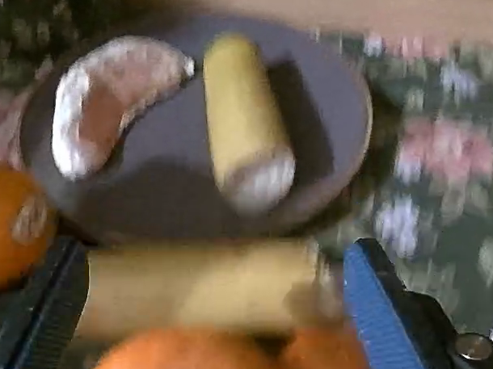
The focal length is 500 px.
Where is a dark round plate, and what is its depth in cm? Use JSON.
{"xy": [157, 190], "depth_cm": 24.4}
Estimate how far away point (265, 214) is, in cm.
22.1
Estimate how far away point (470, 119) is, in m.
0.272
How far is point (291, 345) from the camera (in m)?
0.161
